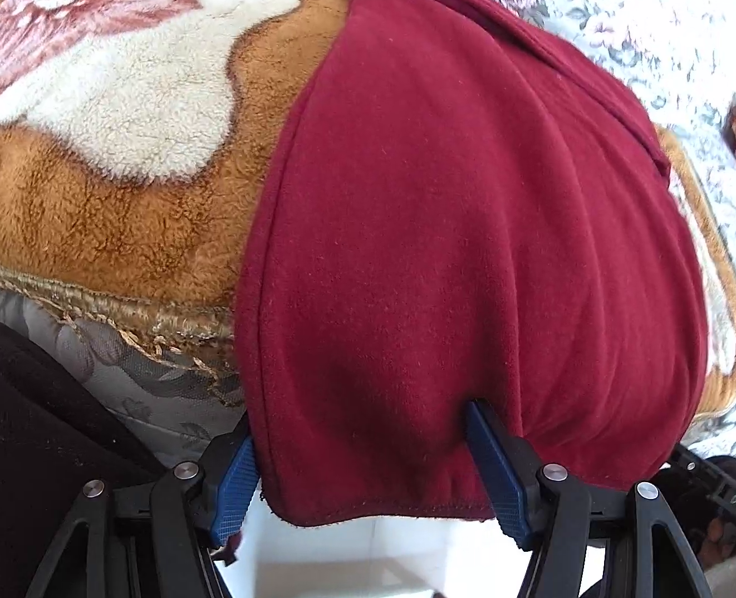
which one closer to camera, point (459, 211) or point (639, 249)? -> point (459, 211)
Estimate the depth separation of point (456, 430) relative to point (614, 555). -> 5.6 cm
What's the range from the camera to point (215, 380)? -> 11.0 cm
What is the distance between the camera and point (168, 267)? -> 9.0 cm
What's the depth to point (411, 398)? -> 9.7 cm
